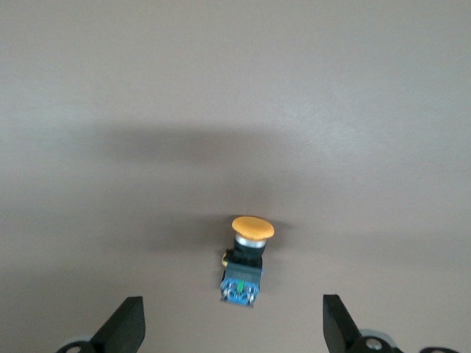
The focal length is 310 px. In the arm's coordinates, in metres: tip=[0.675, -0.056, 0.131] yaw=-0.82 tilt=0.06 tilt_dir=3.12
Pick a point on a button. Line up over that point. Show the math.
Button: at (245, 263)
Where the gripper would land: (245, 238)
Error right in the image ≈ 0.000 m
Error up in the image ≈ -0.025 m
Image right, in the arm's axes = (cos(yaw), sin(yaw)) = (cos(-0.82), sin(-0.82)) = (0.682, -0.731)
Image up, in the arm's axes = (-sin(yaw), cos(yaw)) = (0.731, 0.682)
Move = error right * image right + error up * image up = 0.000 * (0.682, -0.731) + (-0.025) * (0.731, 0.682) = (-0.018, -0.017) m
New position = tip + move = (0.675, -0.056) + (-0.018, -0.017) = (0.657, -0.073) m
Length of the move = sqrt((-0.018)^2 + (-0.017)^2) = 0.025 m
Lined up already (within 0.02 m)? 0.025 >= 0.02, so no
